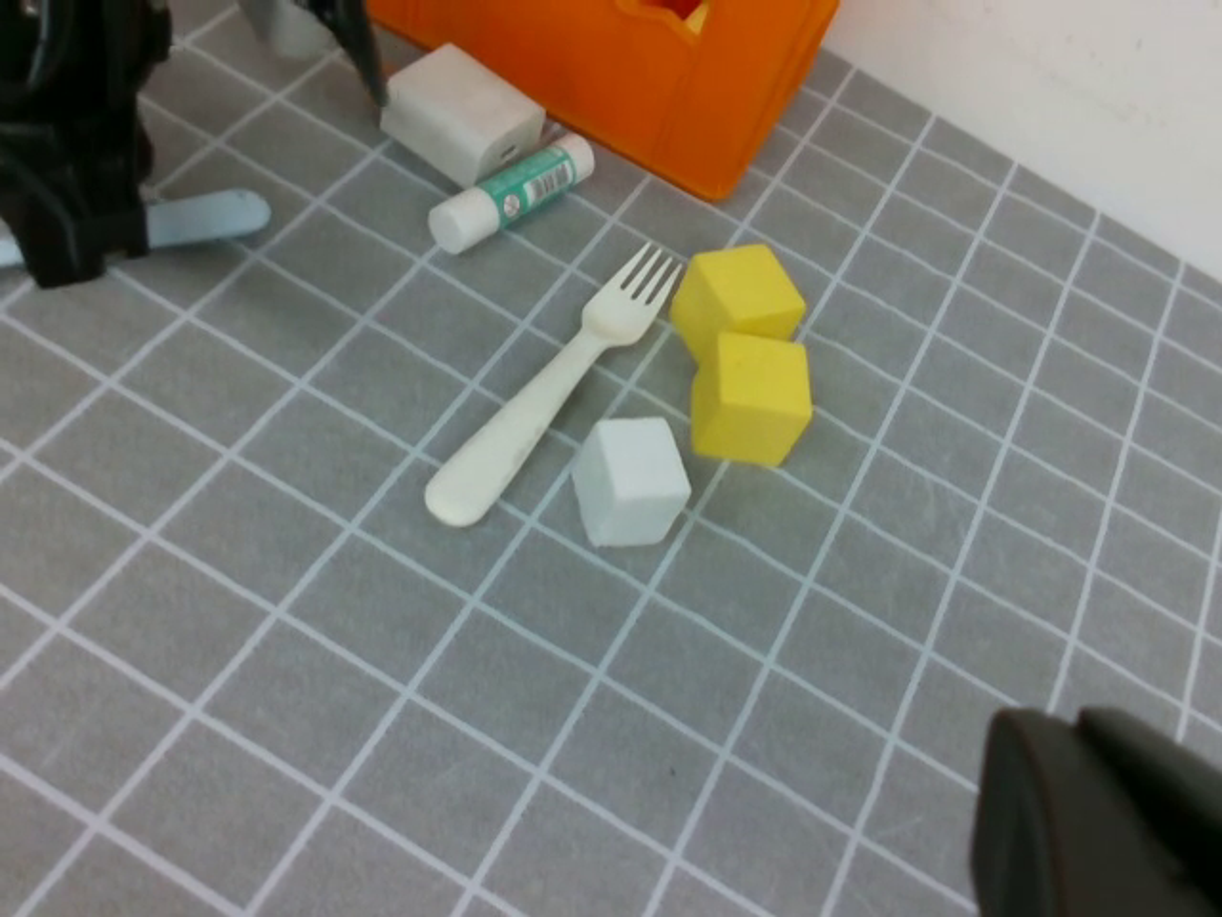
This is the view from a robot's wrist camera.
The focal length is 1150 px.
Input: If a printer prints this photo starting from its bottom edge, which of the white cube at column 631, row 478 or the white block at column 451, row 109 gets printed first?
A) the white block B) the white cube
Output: B
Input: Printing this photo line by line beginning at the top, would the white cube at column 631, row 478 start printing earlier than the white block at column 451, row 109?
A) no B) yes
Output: A
